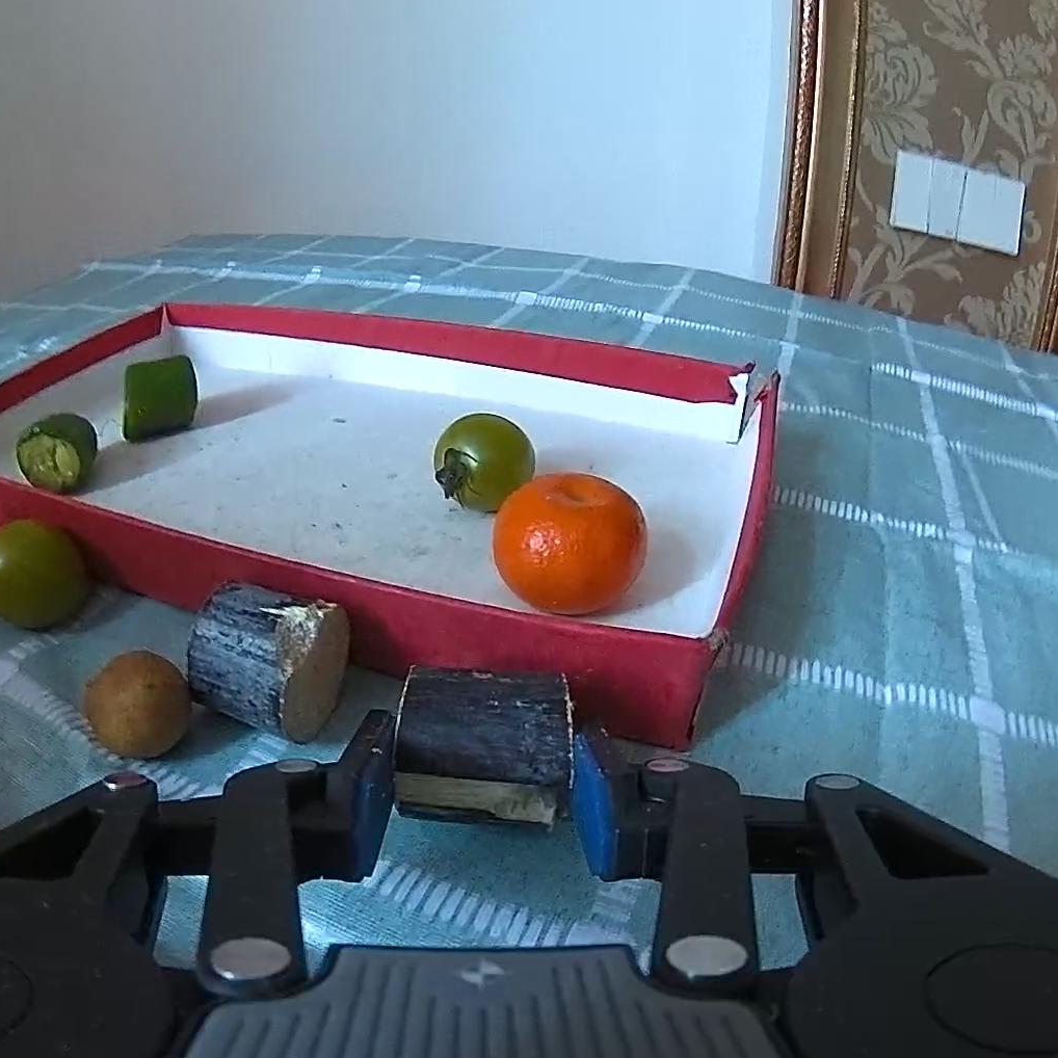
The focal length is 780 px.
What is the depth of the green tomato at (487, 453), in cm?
26.3
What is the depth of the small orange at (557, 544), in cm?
21.9
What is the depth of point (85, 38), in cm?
78.5
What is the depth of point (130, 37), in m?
0.784
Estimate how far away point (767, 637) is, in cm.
21.5
